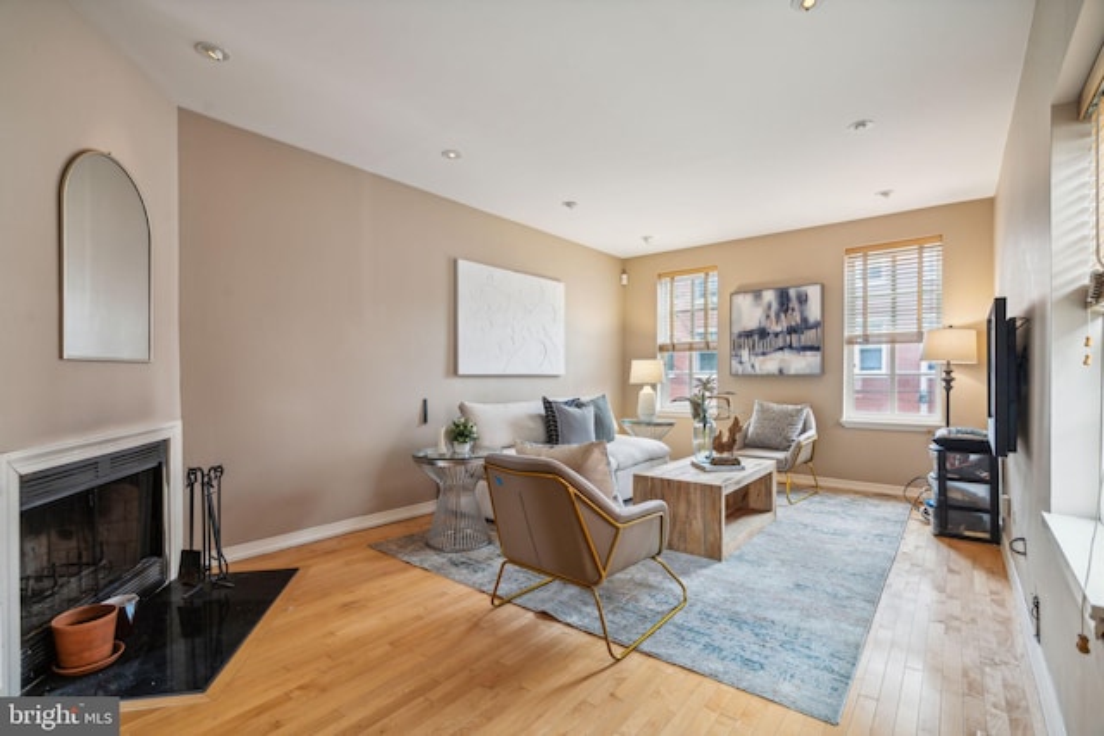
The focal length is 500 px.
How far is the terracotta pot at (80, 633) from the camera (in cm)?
195.8
